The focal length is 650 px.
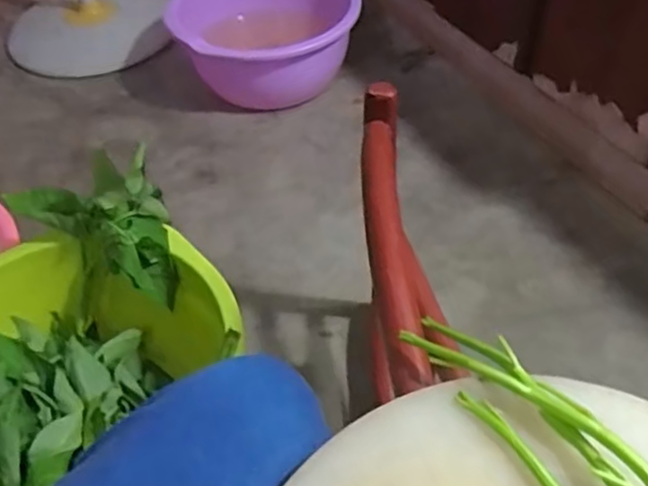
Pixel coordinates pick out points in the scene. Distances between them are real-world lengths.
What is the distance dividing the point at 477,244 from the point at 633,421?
2.040ft

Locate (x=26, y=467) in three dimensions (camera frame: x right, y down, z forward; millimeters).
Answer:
(-311, 233, 716)

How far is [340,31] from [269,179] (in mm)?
302

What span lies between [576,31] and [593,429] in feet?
2.530

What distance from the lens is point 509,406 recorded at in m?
0.429

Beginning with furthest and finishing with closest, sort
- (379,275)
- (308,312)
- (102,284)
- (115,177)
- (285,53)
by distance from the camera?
(285,53) → (308,312) → (102,284) → (115,177) → (379,275)

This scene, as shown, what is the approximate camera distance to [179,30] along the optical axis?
136.2 cm

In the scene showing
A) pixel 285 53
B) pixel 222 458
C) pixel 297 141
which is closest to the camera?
pixel 222 458

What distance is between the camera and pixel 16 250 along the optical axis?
831 millimetres

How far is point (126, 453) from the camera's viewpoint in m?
0.440

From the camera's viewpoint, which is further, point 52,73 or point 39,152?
point 52,73

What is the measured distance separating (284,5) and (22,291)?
0.783 metres

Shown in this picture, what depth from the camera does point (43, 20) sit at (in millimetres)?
1459

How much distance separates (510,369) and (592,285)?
0.637 metres

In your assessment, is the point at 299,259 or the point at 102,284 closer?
the point at 102,284

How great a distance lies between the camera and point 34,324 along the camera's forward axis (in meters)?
0.900

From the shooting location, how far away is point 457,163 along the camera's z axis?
4.143ft

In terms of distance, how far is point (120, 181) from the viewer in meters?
0.767

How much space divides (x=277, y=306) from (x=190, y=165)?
1.223ft

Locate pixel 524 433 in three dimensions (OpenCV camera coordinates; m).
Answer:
(0.127, 0.119, 0.422)

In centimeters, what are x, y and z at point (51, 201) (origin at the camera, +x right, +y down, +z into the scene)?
(-34.3, -5.4, 82.8)

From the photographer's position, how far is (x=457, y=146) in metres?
1.275

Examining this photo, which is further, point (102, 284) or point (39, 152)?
point (39, 152)
